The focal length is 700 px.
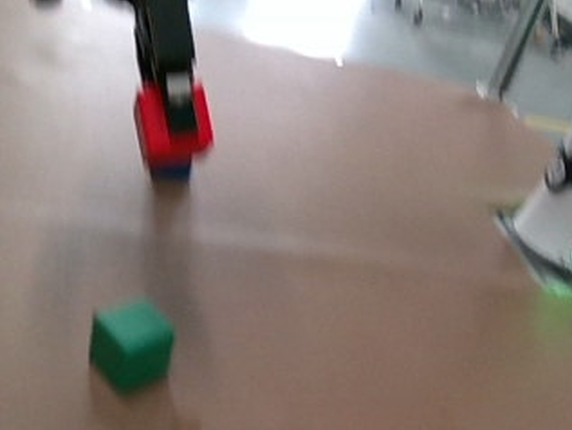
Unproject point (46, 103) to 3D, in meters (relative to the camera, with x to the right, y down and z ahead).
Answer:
(-0.341, -0.158, 1.027)

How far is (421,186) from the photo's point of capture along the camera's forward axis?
1.111 metres

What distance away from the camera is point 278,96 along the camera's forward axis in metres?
1.298

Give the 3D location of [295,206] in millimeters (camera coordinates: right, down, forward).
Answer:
(13, -11, 951)

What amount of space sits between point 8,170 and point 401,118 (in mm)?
781

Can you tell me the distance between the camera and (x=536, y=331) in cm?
83.5

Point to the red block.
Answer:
[156,130]

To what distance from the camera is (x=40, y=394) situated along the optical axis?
576mm

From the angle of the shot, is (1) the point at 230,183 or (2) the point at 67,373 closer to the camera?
(2) the point at 67,373

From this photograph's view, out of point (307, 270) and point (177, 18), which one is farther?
point (307, 270)

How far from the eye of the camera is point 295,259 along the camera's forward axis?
2.752 ft

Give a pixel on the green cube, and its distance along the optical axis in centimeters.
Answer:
(130, 345), 57.3 centimeters

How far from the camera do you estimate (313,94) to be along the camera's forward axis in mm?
1360

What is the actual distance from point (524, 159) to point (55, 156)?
882mm

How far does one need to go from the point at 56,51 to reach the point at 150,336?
30.62 inches

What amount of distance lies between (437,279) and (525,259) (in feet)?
0.610

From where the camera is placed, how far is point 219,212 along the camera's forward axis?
88.7 centimetres

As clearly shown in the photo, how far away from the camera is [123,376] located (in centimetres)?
58.3

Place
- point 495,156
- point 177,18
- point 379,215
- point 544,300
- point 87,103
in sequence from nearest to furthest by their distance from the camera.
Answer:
point 177,18
point 544,300
point 379,215
point 87,103
point 495,156
